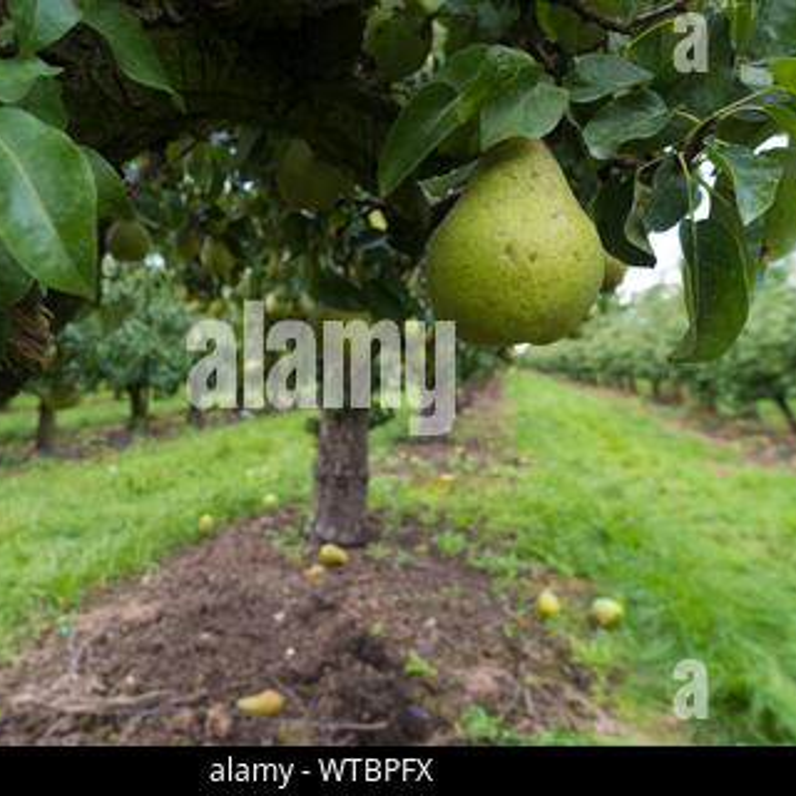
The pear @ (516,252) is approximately 8.0 cm in width.
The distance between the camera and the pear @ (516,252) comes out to 33.1 cm.
